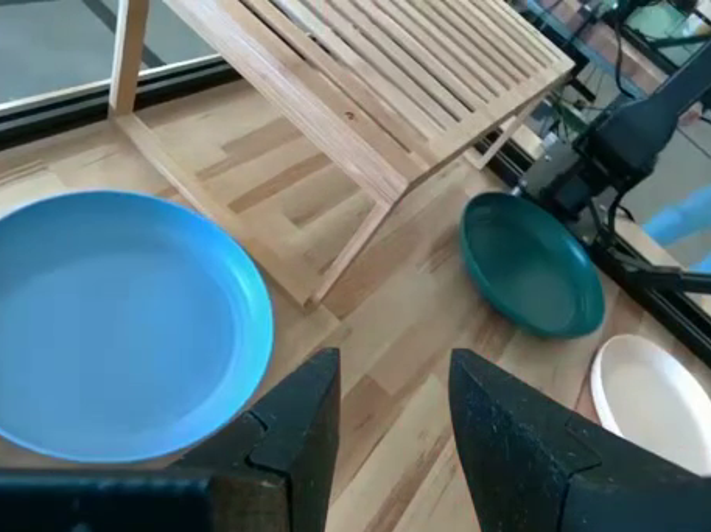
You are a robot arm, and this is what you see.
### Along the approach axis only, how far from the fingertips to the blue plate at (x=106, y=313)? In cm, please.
22.5 centimeters ahead.

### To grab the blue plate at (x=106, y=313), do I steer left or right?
Left, as far as I can tell.

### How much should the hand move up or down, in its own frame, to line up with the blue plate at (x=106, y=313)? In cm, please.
You'd move 8.4 centimeters down.

